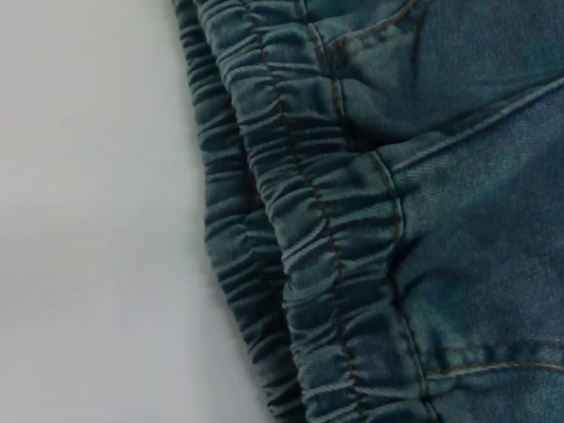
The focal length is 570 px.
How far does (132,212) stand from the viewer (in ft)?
0.730

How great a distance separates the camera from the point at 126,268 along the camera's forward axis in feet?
0.714

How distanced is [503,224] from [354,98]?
0.074 m

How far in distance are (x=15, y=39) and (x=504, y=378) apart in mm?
230

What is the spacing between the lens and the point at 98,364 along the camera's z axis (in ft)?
0.689

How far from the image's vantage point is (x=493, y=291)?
21.4 centimetres

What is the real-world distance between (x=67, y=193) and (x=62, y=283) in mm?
35

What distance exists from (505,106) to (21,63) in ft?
0.636

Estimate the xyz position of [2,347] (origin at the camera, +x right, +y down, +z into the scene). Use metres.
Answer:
(-0.101, 0.050, 0.211)

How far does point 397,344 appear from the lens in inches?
8.05

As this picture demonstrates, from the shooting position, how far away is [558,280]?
0.216 m

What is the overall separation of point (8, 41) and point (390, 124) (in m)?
0.159

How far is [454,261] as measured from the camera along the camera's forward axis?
21.6cm

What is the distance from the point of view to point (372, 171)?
211 millimetres

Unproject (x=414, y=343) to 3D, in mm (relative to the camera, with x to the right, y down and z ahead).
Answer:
(47, 47, 206)

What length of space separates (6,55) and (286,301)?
152 mm

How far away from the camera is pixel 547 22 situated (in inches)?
9.49

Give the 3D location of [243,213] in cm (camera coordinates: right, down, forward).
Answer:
(-1.4, 0.1, 21.6)
